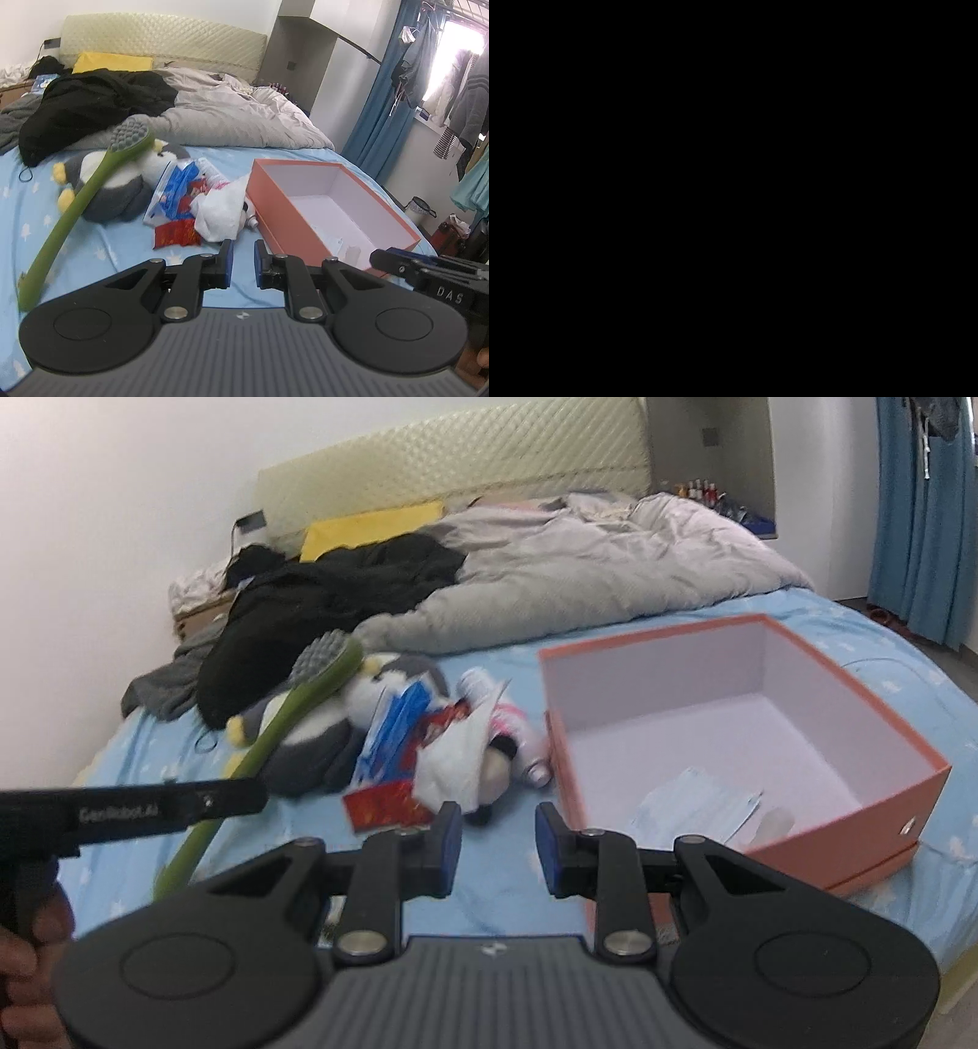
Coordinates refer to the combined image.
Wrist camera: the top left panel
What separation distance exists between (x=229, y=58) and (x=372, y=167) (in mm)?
1852

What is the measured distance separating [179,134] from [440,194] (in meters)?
2.379

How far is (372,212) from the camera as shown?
1.818 feet

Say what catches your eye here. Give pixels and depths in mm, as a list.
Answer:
- box (294, 214): 401 mm

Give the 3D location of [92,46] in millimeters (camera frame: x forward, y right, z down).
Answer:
(1244, -1226, -1161)

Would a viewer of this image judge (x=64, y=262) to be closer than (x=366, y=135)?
Yes

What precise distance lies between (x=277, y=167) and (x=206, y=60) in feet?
5.377

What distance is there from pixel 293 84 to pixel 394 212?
203.4 cm

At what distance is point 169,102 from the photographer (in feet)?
2.663

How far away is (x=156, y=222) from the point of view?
425 millimetres

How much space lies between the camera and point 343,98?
203.5 centimetres

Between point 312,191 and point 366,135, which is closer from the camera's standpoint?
point 312,191

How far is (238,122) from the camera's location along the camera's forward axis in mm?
784

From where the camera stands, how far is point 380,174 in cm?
223.6

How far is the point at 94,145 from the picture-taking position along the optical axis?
1.840ft

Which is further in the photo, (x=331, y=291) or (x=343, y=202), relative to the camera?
(x=343, y=202)

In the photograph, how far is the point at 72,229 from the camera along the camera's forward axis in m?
0.351

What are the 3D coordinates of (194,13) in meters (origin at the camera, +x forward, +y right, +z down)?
(1.460, -0.426, -1.507)
